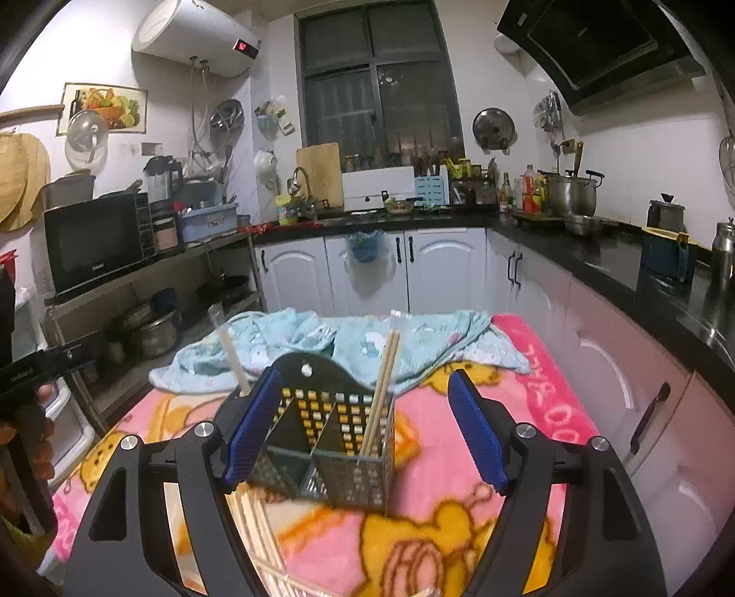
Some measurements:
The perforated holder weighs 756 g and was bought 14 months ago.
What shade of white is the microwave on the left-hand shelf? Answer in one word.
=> Black
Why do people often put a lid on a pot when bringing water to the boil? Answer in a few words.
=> To trap heat and boil faster
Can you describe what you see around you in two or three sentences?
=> I'm in a kitchen with cabinets and a counter running along the back and right walls, and shelves of cookware and appliances on the left. In front of me is a surface covered with a colourful cartoon-patterned blanket, with a perforated holder and some chopsticks on it. A light blue cloth lies bunched up behind the holder.
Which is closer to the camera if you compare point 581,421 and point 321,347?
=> point 581,421
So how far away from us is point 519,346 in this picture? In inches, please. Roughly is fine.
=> 20
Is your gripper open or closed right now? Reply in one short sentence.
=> My gripper is open.
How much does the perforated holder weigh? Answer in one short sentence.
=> The perforated holder weighs 756 g.
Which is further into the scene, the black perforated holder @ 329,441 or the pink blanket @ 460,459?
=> pink blanket
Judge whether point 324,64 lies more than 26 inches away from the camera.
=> yes
